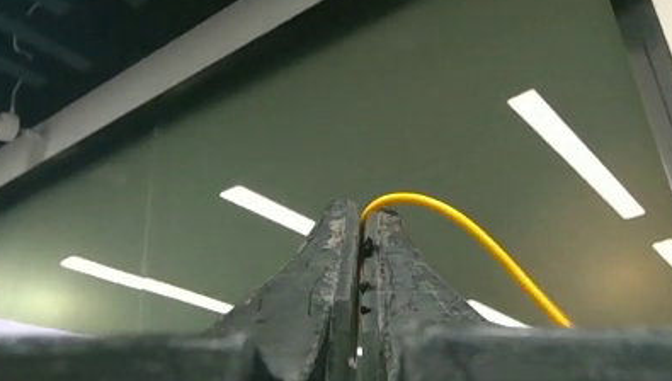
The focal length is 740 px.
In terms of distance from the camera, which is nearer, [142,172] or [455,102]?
[455,102]

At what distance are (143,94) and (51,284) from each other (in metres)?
0.52

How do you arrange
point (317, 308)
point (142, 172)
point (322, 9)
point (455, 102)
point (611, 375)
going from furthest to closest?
point (142, 172) > point (322, 9) > point (455, 102) > point (317, 308) > point (611, 375)

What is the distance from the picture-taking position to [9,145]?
6.971 feet

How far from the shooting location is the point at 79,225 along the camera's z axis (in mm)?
1870

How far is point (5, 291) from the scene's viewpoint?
1976 mm

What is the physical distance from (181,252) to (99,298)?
0.27 metres

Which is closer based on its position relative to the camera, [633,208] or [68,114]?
[633,208]

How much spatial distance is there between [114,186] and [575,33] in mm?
1170

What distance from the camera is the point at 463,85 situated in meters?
1.27

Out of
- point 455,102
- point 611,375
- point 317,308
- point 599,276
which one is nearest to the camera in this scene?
point 611,375

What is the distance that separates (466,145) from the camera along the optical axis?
1220mm

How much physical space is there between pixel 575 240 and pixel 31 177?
5.138ft

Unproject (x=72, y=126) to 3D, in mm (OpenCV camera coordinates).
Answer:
(-699, -172, 1981)

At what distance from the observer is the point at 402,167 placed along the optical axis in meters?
1.29

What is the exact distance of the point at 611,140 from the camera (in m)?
1.06

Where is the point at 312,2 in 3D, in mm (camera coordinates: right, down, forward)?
(-49, -404, 1557)

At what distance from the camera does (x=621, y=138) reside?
1054 mm

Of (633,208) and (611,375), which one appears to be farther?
(633,208)

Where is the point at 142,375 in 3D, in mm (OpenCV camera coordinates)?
(-9, 8, 35)

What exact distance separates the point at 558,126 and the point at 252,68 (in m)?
0.77

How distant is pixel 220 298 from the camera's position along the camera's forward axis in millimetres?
1475

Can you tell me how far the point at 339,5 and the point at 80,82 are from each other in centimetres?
81.4
